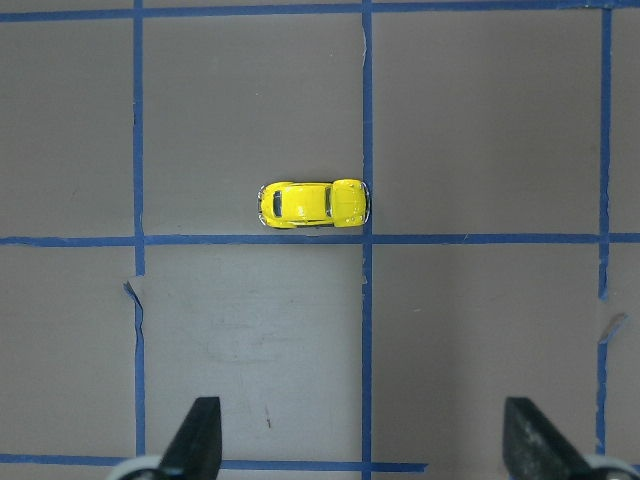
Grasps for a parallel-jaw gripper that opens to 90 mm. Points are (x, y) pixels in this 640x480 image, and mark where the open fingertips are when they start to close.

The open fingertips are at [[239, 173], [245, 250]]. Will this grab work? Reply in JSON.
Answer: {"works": false, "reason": "misses"}

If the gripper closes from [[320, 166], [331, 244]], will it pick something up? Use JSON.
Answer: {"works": true}

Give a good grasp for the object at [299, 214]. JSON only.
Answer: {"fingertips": [[313, 174], [315, 236]]}

